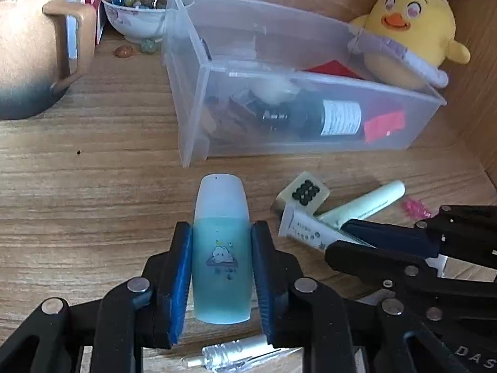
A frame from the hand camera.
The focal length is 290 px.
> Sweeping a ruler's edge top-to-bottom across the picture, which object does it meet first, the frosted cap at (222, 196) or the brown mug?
The brown mug
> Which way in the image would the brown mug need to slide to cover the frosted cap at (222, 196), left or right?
Right
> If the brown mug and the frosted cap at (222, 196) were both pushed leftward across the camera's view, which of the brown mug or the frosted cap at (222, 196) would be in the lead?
The brown mug
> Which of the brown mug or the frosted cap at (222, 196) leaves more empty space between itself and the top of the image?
The frosted cap
